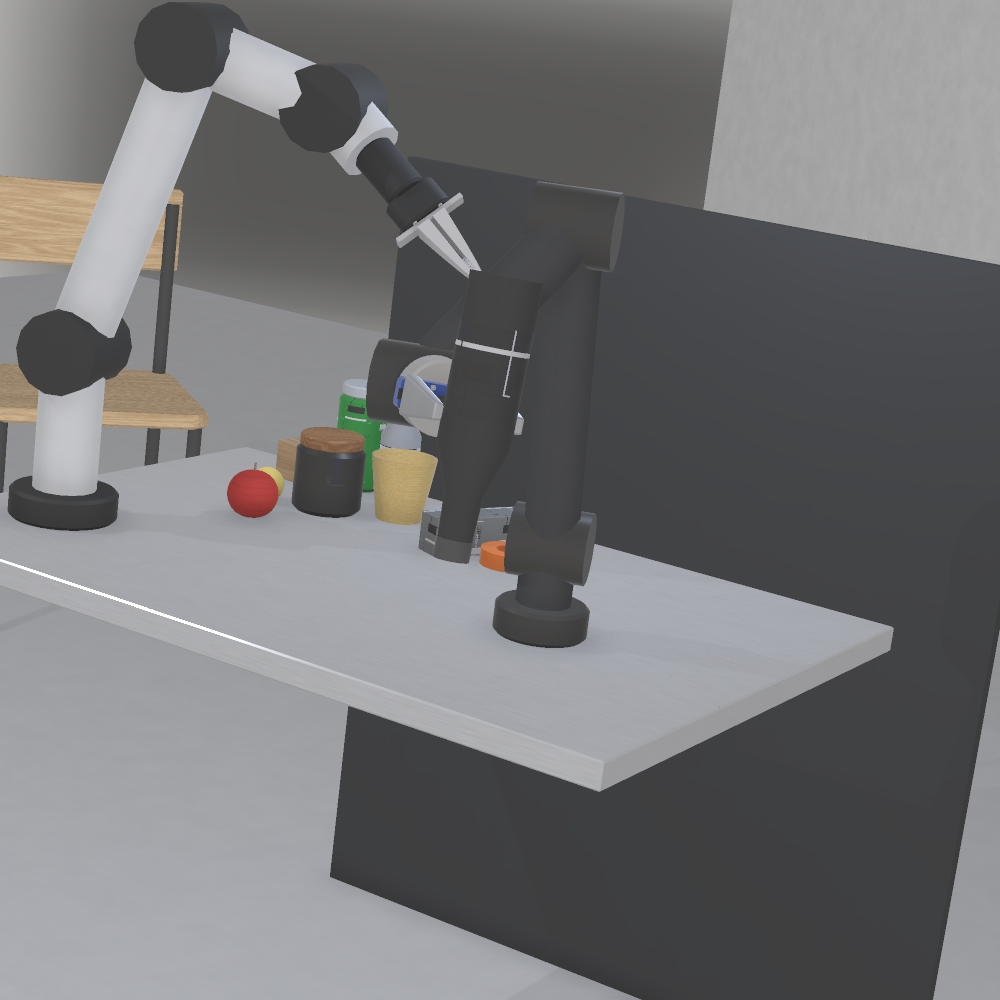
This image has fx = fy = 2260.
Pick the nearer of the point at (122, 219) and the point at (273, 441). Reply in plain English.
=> Of the point at (122, 219) and the point at (273, 441), the shallower in depth is the point at (122, 219).
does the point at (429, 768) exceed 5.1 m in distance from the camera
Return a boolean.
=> False
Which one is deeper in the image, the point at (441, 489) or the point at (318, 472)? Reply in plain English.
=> Between the point at (318, 472) and the point at (441, 489), the one lying at greater depth is the point at (441, 489).
